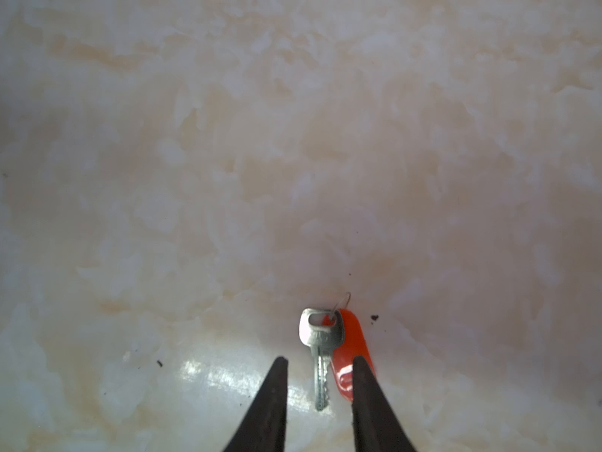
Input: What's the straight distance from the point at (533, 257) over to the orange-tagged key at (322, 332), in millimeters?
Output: It's about 134 mm.
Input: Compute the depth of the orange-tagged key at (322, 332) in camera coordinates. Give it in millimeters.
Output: Its depth is about 140 mm.
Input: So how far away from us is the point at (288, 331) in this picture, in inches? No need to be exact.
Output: Depth: 6 in.
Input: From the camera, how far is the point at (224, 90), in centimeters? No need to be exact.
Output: Roughly 15 cm from the viewpoint.
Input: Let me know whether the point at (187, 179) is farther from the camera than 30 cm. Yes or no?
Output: no
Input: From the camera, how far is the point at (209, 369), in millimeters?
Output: About 143 mm from the camera.
